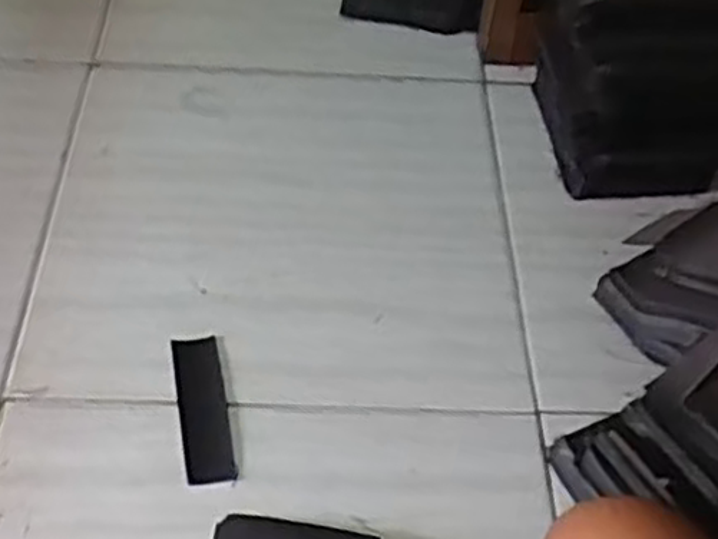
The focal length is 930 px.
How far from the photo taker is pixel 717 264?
2.211 feet

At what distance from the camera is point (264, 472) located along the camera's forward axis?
65.2 cm

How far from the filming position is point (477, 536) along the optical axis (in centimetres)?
63.5

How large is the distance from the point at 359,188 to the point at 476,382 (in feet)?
0.72

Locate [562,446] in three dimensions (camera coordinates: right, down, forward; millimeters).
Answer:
(143, 125, 660)

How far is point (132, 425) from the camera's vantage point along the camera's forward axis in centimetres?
67.6

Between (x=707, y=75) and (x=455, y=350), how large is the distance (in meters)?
0.32

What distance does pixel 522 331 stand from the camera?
752mm

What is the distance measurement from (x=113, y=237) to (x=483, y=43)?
435 mm

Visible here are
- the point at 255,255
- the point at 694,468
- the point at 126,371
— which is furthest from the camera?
the point at 255,255

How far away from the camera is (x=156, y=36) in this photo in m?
0.95

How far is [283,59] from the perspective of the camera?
955 mm

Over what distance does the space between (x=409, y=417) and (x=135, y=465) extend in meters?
0.20

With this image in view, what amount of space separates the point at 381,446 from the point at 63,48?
1.761ft

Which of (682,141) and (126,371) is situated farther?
(682,141)

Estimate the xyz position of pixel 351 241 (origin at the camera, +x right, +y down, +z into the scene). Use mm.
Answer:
(-6, -24, 805)

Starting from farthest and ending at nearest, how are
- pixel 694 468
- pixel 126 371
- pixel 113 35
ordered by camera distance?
pixel 113 35, pixel 126 371, pixel 694 468

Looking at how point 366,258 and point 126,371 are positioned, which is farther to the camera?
point 366,258

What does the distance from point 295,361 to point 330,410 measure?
0.05 metres

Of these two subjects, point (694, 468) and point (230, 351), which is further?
point (230, 351)

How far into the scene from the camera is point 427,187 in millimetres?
852

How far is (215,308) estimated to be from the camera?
0.74 metres

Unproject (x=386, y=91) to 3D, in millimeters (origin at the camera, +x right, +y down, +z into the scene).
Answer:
(28, -181, 949)
